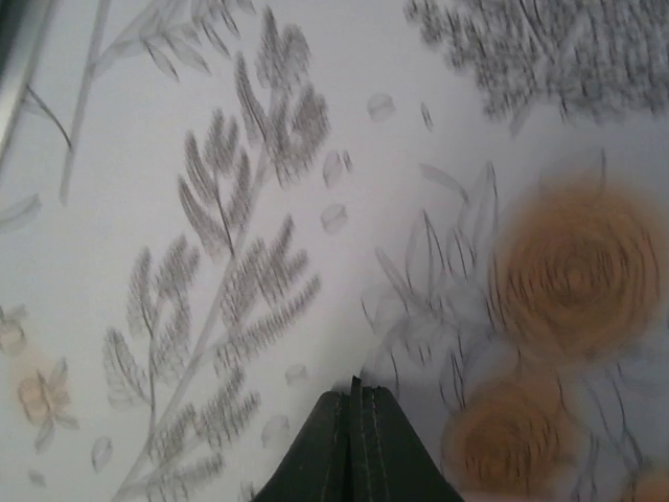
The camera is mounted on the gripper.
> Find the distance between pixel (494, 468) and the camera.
Roughly 9.9 cm.
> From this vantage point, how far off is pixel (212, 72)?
Roughly 9.1 cm.
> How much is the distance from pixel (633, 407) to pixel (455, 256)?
Roughly 5.5 cm.
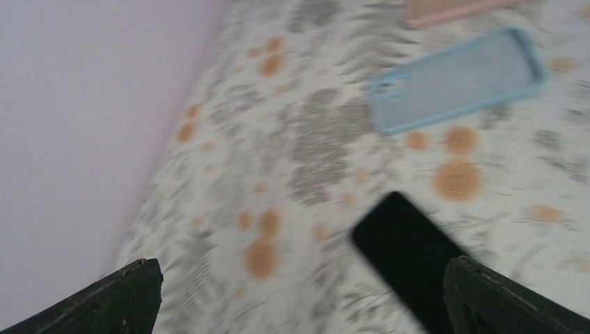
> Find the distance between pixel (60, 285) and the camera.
Roughly 42.5 cm.
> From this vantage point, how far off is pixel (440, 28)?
Roughly 33.7 cm.
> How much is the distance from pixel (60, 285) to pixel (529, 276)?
Roughly 55.7 cm.
